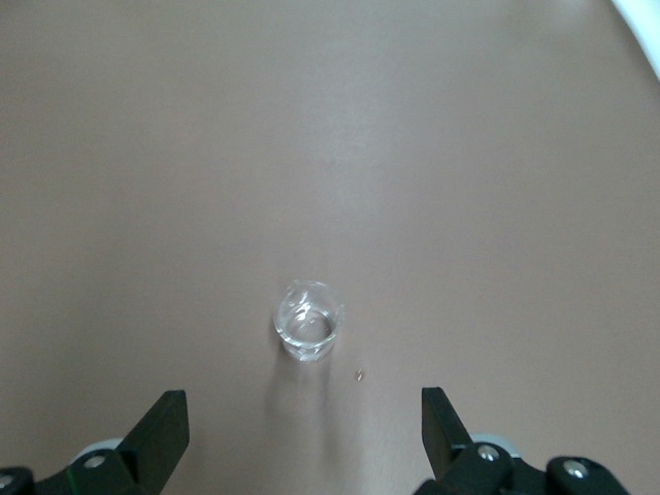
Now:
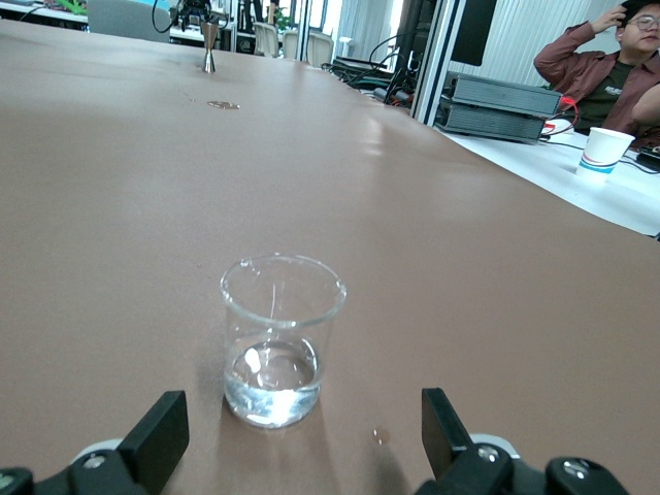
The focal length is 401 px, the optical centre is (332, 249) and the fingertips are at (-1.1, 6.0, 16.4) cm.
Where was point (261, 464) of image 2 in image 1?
[291, 380]
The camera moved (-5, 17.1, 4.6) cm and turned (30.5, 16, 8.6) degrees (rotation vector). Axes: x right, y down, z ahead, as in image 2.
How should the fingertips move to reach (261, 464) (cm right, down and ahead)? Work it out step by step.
Match in image 1: (291, 380)
Lens distortion: small
Corrected for the turn = (291, 380) rotated by (-30.5, -16, -8.6) degrees = (174, 755)
Parallax in y = 755 − 464 = 291 px
Pixels from centre = 755 − 249 = 506 px
Depth = (focal length × move down − pixels from centre × move ahead) ÷ parallax = (401 × 17.1 − 506 × 4.6) ÷ 291 = (6857.1 − 2327.6) ÷ 291 = 4529.5 ÷ 291 = 15.6 cm
Right of the camera = (x − centre x) × depth ÷ focal length = (261 − 332) × 15.6 ÷ 401 = -2.8 cm
Down from the camera = (y − centre y) × depth ÷ focal length = (464 − 249) × 15.6 ÷ 401 = 8.4 cm
Offset = (right, down, depth) − fingertips = (-2.8, 8.4, 15.6) − (-1.1, 6.0, 16.4) = (-1.7, 2.4, -0.8) cm
Would the fingertips close on that exact spot? no
